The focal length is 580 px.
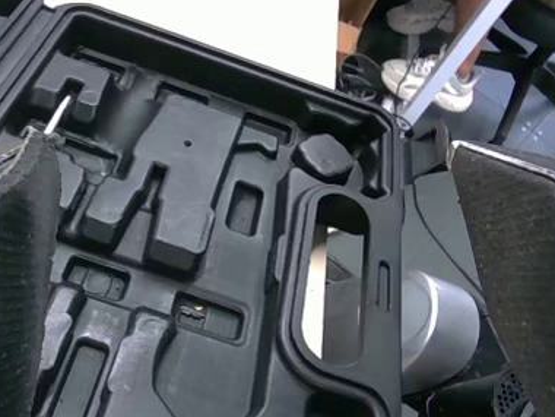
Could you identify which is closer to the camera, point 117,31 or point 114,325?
point 114,325

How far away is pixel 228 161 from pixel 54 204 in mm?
183

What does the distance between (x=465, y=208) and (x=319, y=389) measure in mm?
130

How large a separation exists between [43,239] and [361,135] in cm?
25.2

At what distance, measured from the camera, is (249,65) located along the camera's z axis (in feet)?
0.994

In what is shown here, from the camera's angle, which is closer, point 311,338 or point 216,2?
point 311,338

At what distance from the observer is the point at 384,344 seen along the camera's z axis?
23.0cm

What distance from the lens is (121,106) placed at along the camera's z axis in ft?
0.928

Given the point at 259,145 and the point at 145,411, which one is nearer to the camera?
the point at 145,411

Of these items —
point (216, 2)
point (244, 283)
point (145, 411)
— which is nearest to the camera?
point (145, 411)

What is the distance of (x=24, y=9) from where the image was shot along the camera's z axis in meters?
0.265

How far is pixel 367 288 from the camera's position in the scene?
0.244m

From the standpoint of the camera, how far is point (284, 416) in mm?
205

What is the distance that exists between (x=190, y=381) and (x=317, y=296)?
66mm

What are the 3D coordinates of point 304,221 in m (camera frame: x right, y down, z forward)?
(0.011, 0.006, 0.255)

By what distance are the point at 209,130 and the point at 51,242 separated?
19.1cm

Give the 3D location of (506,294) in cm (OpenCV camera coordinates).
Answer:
(3.4, 1.3, 8.8)

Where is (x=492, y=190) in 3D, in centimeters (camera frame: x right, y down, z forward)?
(3.3, -0.3, 9.2)

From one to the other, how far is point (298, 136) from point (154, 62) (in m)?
0.087

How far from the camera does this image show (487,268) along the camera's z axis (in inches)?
3.71

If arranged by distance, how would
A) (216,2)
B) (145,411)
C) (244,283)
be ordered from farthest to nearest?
(216,2)
(244,283)
(145,411)

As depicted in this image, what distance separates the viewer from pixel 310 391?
0.699 ft

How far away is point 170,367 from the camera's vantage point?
8.34 inches
